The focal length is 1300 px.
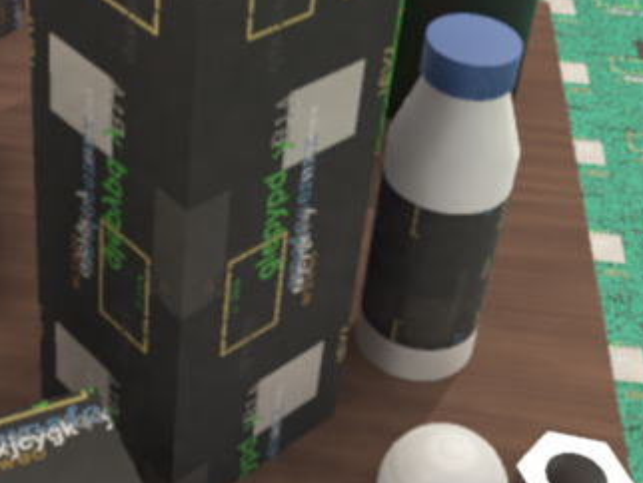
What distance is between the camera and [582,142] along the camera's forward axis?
2.15 m

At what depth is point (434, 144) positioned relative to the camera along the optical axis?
0.41 m

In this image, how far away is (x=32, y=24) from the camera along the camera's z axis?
345mm

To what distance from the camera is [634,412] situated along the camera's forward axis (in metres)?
1.70

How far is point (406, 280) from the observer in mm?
439

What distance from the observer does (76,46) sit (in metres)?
0.33
